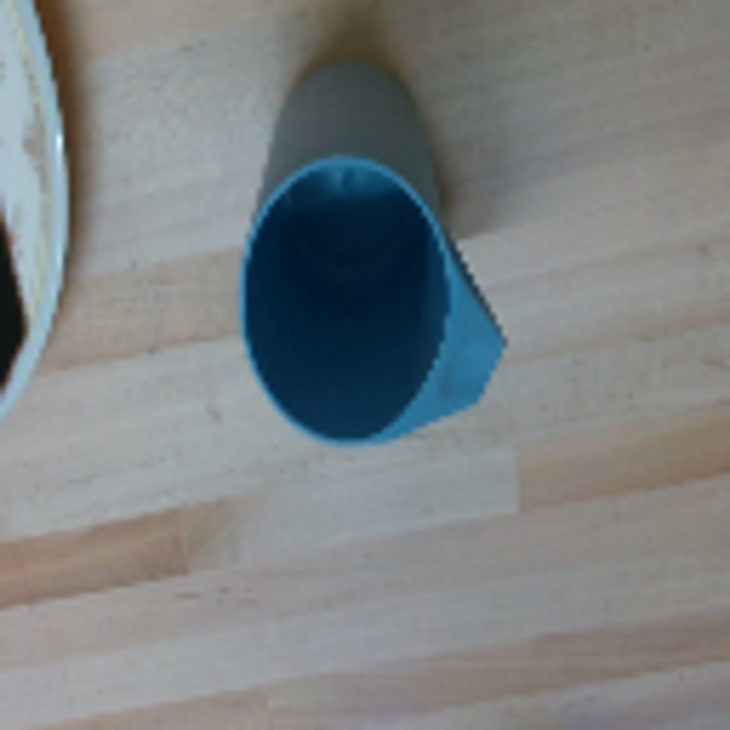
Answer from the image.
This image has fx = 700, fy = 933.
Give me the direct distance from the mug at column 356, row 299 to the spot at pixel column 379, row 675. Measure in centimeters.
20.1 cm.
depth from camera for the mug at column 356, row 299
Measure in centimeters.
35.6 cm.
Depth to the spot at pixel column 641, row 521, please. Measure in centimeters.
41.6 cm.
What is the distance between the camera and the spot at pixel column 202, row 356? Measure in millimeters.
383 mm.
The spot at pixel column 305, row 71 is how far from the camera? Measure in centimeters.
33.5 cm.
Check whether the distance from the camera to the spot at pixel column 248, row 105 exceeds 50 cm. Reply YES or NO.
NO.
